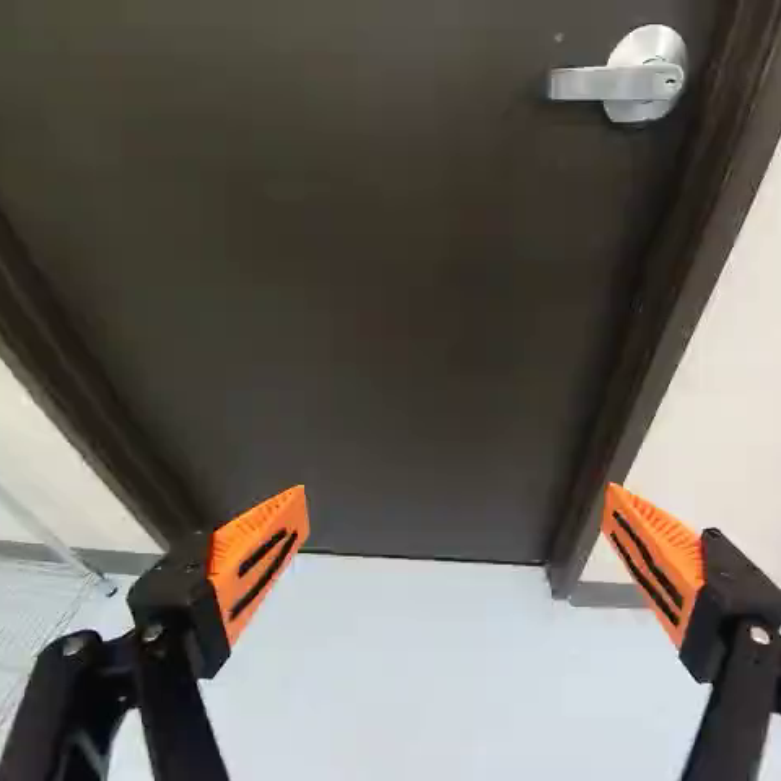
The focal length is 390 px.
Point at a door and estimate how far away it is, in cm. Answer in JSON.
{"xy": [319, 295], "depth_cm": 55.9}
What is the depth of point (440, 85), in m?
0.389
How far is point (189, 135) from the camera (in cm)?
43.9
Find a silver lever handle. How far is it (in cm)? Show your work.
Position in the image: (620, 78)
Opposite edges: (609, 56), (642, 123)
Size in pixels = √((642 − 609)² + (123 − 56)²) = 75 px
Real size ≈ 6.6 cm
Depth = focal length × real size ÷ size in pixels = 390 × 6.6 ÷ 75 = 34.3 cm
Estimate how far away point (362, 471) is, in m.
0.831
